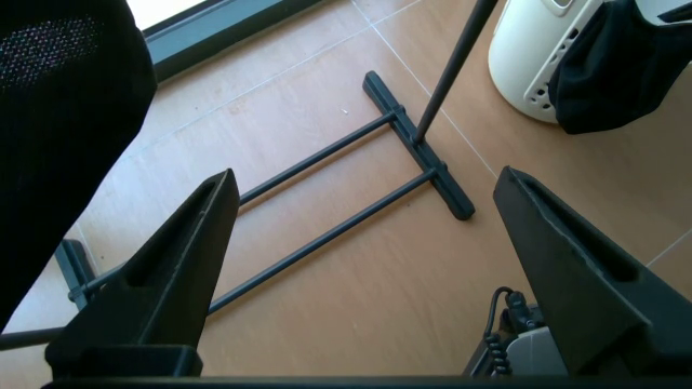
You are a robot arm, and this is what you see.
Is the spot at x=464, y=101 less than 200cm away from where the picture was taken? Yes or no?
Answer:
yes
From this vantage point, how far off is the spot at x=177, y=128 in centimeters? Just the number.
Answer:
81.8
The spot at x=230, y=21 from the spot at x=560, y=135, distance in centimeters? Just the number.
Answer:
82.9
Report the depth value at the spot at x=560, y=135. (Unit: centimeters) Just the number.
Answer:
82.5
